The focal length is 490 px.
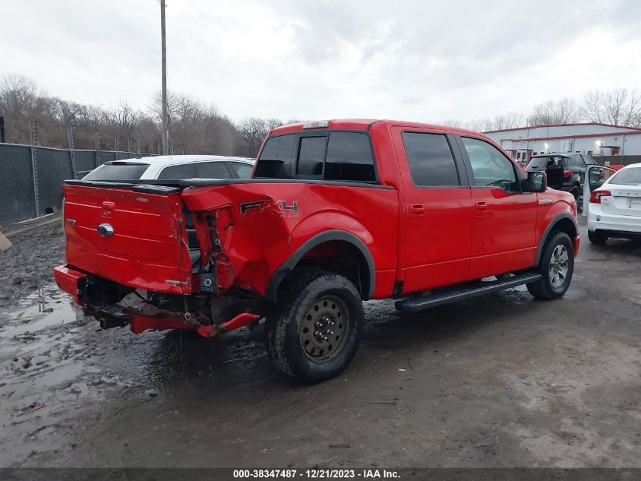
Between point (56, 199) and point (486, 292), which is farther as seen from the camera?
point (56, 199)

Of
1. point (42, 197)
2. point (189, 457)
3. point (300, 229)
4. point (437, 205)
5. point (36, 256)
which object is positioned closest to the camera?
point (189, 457)

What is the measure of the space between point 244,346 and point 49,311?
104 inches

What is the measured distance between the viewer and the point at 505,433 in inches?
126

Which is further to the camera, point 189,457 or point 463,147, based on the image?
point 463,147

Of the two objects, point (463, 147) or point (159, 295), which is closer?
point (159, 295)

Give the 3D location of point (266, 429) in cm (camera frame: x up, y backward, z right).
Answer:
(-126, -328, -36)

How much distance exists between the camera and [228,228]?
131 inches

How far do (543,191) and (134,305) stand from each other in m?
4.54

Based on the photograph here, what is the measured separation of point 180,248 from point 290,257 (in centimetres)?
77

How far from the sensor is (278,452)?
119 inches

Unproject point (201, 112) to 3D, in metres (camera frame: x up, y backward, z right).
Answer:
(13.30, -51.43, -12.39)

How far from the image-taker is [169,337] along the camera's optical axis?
505 cm

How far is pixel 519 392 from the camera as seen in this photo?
378 centimetres

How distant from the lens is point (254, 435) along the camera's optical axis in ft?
10.5

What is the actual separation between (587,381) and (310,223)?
101 inches

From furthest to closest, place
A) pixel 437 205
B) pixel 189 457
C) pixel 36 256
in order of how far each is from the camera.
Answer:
1. pixel 36 256
2. pixel 437 205
3. pixel 189 457

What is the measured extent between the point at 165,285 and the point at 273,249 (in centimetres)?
79

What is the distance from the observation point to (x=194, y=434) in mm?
3226

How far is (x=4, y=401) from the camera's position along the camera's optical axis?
3639mm

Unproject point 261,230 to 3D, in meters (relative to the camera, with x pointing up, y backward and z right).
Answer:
(0.07, -3.49, -0.42)

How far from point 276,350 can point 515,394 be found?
1.84m

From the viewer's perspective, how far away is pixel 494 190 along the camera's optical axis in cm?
525
